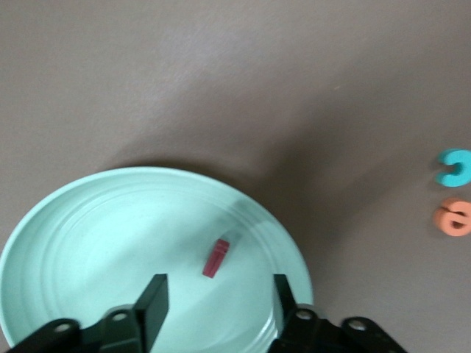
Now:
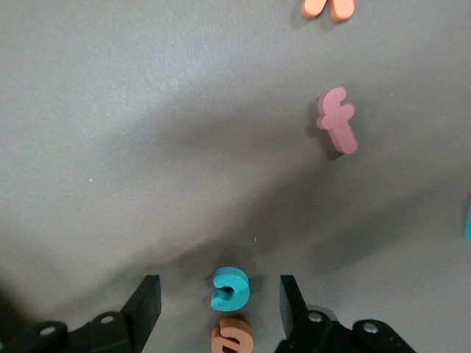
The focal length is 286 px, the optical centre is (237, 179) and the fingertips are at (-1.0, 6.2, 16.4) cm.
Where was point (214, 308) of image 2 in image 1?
[444, 184]
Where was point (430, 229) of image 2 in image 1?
out of view
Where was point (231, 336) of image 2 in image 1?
[459, 210]
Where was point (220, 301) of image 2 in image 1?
[451, 177]
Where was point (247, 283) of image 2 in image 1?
out of view
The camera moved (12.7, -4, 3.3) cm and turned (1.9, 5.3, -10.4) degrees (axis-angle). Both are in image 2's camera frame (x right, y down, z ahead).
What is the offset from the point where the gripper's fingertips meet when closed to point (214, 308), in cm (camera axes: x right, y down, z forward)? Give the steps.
Same point in image 1: (444, 184)
Lens distortion: small
Corrected for the turn = (444, 184) rotated by (-1.9, -5.3, 10.4) degrees = (402, 226)
Disparity in x = 402 - 214 = 188 px
Pixels from centre = 402 - 237 = 165 px
Depth = (focal length × move right - pixels from centre × move ahead) / disparity = (286 × 12.7 - 165 × 3.3) / 188 = (3632.2 - 544.5) / 188 = 3087.7 / 188 = 16.4 cm
Right of the camera = (x - centre x) × depth / focal length = (214 - 237) × 16.4 / 286 = -1.3 cm
Down from the camera = (y - centre y) × depth / focal length = (308 - 179) × 16.4 / 286 = 7.4 cm
Offset = (right, down, depth) - fingertips = (-1.3, 7.4, 16.4) - (-1.0, 6.2, 16.4) = (-0.3, 1.2, 0.0) cm
Is that point where the fingertips would close? maybe
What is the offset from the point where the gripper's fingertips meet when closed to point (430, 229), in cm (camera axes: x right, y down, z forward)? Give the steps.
Same point in image 1: out of view, so can't triangulate
Depth by eye ≈ 16.4 cm
Right of the camera = (x - centre x) × depth / focal length = (430 - 237) × 16.4 / 286 = 11.1 cm
Down from the camera = (y - centre y) × depth / focal length = (229 - 179) × 16.4 / 286 = 2.9 cm
Offset = (right, down, depth) - fingertips = (11.1, 2.9, 16.4) - (-1.0, 6.2, 16.4) = (12.1, -3.3, 0.0) cm
Is that point where the fingertips would close? no
